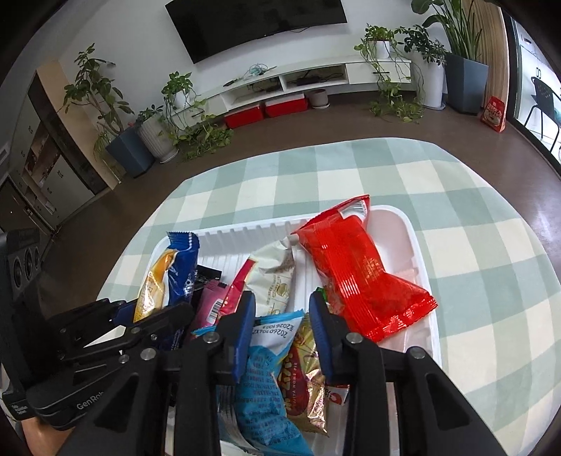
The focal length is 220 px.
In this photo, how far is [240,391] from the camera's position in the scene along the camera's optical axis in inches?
3.04

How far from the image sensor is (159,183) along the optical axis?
65.82 inches

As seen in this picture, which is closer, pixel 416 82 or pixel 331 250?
pixel 331 250

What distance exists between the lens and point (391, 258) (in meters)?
0.17

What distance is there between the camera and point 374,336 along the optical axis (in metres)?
0.12

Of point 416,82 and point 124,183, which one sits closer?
point 416,82

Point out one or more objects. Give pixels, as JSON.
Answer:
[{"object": "checked counter", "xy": [473, 217]}]

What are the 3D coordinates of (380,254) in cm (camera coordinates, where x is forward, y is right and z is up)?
(18.3, 9.1, -1.0)

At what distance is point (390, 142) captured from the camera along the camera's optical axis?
26.3 centimetres

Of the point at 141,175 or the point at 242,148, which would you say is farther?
the point at 141,175

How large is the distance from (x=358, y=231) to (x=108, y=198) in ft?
10.22

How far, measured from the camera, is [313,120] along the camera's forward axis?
1.52 m

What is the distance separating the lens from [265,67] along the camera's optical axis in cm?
146.3

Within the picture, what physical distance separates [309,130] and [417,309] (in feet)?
5.28

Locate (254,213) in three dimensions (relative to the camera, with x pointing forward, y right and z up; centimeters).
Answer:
(26.1, -3.4, 3.7)

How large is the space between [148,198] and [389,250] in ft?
6.35

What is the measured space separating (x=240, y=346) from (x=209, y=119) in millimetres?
2149

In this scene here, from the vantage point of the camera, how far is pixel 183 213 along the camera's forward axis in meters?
0.31
